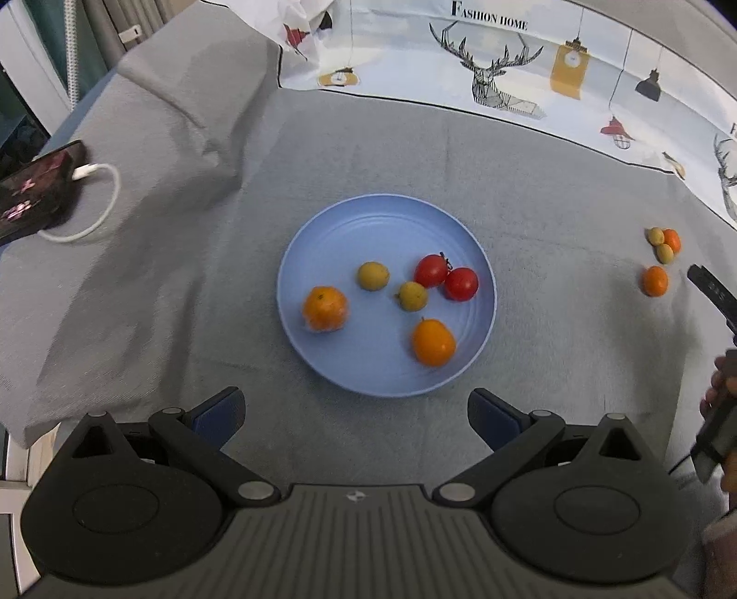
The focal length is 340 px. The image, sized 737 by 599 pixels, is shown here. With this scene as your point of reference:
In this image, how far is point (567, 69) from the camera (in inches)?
15.33

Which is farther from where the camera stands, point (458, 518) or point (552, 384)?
point (552, 384)

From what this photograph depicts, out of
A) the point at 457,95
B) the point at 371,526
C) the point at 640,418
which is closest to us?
the point at 371,526

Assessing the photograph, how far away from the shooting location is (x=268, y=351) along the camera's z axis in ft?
0.968

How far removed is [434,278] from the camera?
0.975ft

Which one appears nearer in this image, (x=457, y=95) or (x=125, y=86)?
(x=125, y=86)

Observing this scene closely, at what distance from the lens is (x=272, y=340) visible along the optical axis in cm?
29.9

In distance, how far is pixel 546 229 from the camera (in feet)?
1.127

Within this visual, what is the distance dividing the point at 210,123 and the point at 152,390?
0.804ft

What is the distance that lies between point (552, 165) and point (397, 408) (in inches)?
14.62

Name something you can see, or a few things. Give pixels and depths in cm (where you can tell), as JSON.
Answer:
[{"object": "phone", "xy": [32, 191]}, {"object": "blue plate", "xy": [323, 369], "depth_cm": 27.3}]

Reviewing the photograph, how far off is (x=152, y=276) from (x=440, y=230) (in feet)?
0.884

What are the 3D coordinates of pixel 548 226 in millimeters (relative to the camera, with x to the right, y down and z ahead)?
(218, -94, 345)

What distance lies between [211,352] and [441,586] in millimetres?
300

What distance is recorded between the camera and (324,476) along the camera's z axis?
262 millimetres

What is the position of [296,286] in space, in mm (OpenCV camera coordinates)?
(-56, -19, 303)

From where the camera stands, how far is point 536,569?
1.37 inches

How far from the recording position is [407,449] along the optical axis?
10.53 inches
